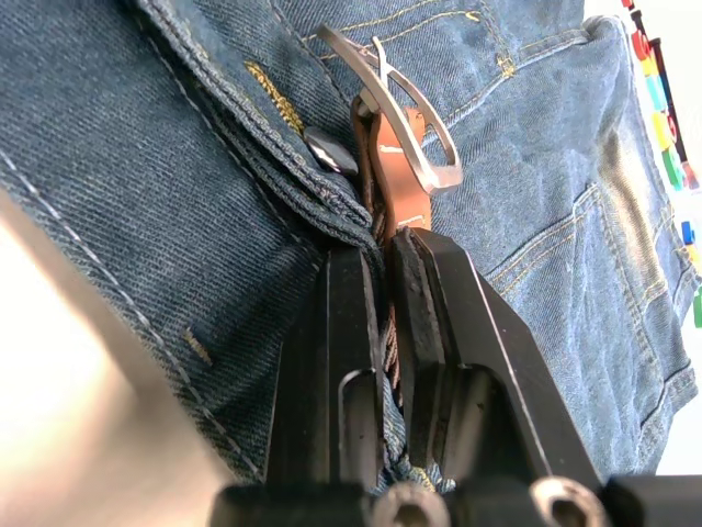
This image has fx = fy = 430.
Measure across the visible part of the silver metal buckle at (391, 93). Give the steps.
Real size ~ 4.4 cm
Endpoints: (356, 43), (454, 185)
Size in the image = sqrt((454 - 356)**2 + (185 - 43)**2) = 173 px
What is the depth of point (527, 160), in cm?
17.7
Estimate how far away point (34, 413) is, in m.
0.07
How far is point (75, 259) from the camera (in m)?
0.07
